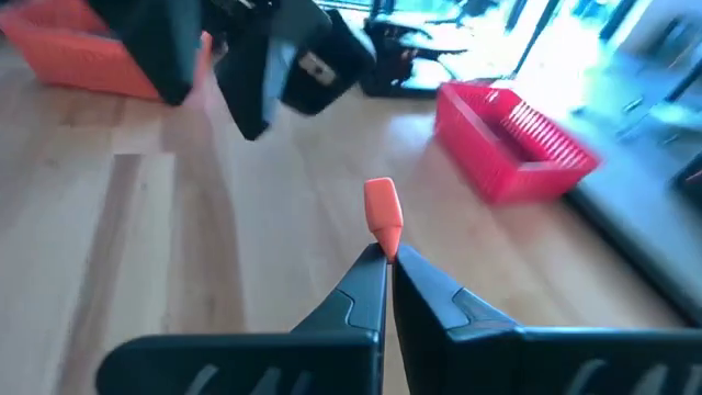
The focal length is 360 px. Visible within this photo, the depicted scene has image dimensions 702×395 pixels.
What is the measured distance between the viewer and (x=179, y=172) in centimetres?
28.3

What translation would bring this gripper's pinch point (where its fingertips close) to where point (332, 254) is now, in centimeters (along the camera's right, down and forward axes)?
(-2.8, 2.2, 14.8)

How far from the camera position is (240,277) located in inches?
8.99

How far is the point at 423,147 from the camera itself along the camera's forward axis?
38.7 centimetres

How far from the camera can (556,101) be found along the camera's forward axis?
2903 mm

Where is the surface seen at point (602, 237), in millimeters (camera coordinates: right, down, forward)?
(231, 38, 333)

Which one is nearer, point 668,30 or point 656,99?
point 656,99

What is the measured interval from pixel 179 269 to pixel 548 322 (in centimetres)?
25.4

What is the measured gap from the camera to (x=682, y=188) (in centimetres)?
216.6

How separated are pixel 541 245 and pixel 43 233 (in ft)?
1.216

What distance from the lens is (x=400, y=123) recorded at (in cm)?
41.5

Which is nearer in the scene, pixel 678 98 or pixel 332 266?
pixel 332 266

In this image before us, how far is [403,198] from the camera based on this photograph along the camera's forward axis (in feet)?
1.045

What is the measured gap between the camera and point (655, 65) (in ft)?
14.091

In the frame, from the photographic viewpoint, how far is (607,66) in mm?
3917

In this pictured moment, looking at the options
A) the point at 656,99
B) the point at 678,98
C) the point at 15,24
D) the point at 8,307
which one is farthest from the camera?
the point at 656,99

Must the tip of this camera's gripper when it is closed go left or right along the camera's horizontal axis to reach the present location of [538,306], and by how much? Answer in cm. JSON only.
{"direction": "right", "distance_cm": 12.3}

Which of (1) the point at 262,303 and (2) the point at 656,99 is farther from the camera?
(2) the point at 656,99

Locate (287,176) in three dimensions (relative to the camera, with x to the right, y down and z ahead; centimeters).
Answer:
(-6.0, -1.8, 30.7)

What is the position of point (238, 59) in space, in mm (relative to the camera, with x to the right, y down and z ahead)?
(-51, -59, 152)

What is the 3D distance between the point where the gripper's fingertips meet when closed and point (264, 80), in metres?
0.087

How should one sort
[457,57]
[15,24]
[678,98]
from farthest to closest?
[678,98], [457,57], [15,24]

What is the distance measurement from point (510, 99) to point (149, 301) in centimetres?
41.4

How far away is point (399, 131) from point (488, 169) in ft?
0.378

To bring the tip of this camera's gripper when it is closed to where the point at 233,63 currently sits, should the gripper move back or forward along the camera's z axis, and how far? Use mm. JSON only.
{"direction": "forward", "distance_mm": 45}

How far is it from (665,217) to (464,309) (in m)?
2.547

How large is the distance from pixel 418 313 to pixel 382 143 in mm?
314
